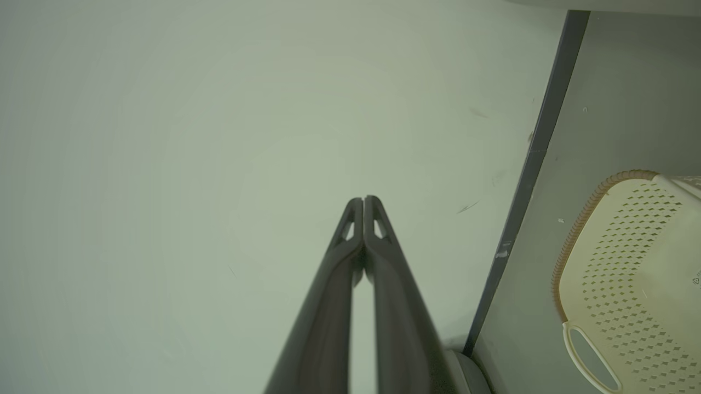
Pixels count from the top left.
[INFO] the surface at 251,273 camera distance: 757 mm.
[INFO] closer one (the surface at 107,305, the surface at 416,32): The surface at 416,32.
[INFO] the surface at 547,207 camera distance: 631 mm.
